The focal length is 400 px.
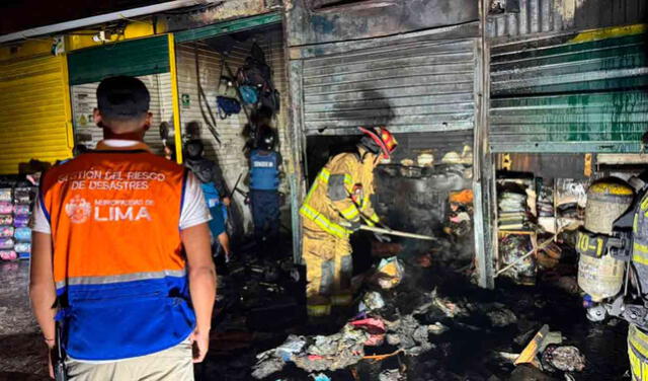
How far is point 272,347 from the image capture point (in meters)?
4.39

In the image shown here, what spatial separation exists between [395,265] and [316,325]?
1422mm

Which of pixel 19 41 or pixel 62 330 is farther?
pixel 19 41

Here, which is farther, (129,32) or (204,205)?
(129,32)

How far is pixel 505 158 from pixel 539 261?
167 cm

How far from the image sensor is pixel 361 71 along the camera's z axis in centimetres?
578

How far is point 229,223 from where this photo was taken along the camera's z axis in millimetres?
8766

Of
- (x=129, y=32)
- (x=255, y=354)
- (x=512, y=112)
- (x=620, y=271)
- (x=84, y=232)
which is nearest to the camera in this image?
(x=84, y=232)

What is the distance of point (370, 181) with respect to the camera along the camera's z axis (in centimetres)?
563

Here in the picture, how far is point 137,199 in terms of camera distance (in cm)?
193

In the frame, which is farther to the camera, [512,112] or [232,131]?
[232,131]

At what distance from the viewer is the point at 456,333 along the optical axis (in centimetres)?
450

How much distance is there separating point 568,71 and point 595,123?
2.19ft

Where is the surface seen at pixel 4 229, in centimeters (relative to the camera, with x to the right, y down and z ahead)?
(-634, 77, 801)

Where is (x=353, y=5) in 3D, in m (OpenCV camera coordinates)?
(0.41, -2.57, 5.60)

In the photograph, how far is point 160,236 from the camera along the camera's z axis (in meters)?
1.99

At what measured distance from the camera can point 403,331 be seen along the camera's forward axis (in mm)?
4461

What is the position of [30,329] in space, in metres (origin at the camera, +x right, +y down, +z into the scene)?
(-3.69, 1.75, 5.08)

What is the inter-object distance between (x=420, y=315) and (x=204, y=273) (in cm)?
346

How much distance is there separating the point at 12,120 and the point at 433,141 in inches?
380

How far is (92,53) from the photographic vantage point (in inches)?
317

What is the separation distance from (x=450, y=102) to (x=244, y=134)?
213 inches

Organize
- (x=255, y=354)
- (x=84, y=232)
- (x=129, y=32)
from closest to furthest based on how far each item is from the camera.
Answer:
(x=84, y=232) → (x=255, y=354) → (x=129, y=32)
